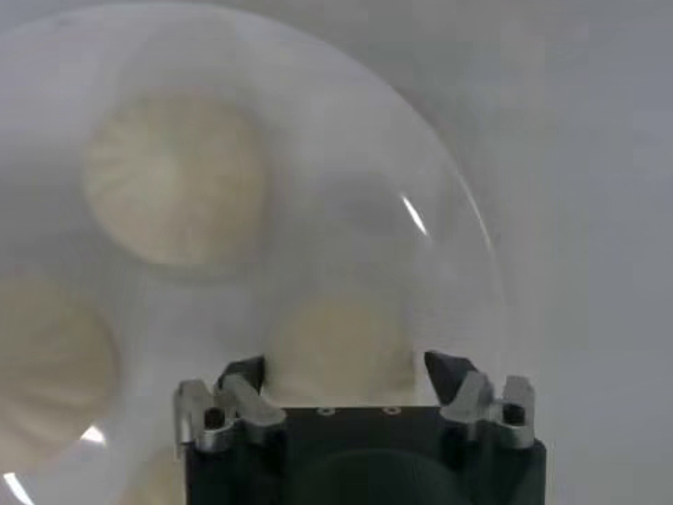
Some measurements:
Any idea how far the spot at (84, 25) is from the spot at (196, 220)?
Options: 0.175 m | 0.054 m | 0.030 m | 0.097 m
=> 0.097 m
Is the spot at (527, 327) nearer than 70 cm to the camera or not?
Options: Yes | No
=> Yes
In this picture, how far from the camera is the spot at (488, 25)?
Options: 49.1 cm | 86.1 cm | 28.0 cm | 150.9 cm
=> 28.0 cm
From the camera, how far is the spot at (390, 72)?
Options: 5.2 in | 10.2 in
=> 10.2 in
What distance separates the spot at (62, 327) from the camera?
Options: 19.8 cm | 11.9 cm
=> 19.8 cm
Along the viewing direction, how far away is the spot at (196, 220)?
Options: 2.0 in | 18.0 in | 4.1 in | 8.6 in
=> 8.6 in
